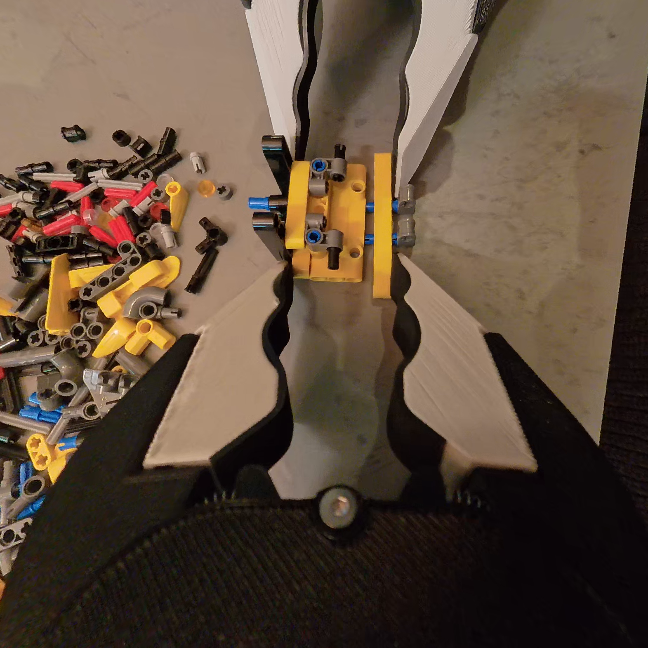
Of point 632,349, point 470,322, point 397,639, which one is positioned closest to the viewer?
point 397,639

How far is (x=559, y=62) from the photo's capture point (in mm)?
154

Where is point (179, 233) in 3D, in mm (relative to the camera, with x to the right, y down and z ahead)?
(-70, -45, 165)

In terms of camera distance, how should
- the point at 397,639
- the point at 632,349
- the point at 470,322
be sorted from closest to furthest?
the point at 397,639 → the point at 470,322 → the point at 632,349

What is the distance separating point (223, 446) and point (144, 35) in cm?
23.9

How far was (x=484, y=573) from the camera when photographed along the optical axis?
4.7cm

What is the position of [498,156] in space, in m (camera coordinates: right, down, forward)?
(0.086, -0.083, 0.152)

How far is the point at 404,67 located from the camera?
115 mm

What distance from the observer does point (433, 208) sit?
152 mm

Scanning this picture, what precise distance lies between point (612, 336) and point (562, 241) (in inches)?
1.80

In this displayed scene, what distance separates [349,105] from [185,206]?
0.099 metres

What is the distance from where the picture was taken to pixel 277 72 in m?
0.123

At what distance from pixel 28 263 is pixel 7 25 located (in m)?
0.160

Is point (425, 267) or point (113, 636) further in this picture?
point (425, 267)

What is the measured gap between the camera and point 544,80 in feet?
0.506

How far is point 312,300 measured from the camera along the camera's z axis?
15.2 centimetres

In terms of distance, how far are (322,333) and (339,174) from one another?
70 mm

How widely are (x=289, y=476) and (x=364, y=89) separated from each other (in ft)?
0.627

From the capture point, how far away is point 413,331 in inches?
3.82

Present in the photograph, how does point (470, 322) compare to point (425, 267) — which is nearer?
point (470, 322)

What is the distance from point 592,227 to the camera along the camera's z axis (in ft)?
0.465

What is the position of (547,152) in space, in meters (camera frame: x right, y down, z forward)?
(0.110, -0.084, 0.149)
